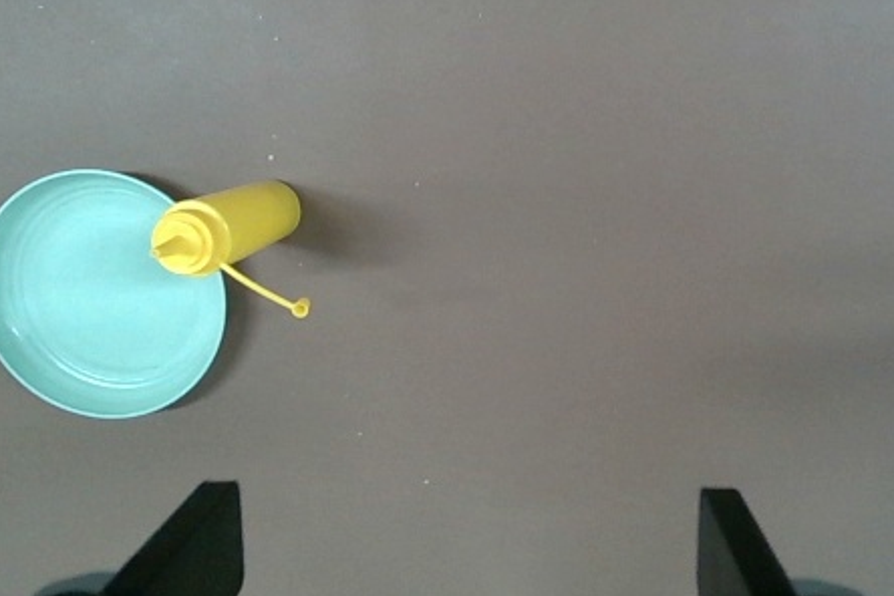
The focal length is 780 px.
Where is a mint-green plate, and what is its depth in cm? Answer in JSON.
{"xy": [105, 333], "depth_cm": 62.4}
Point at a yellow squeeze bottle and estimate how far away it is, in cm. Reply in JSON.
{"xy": [204, 236], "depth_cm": 46.9}
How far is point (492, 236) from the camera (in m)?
0.607
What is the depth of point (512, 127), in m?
0.594
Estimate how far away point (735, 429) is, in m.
0.626
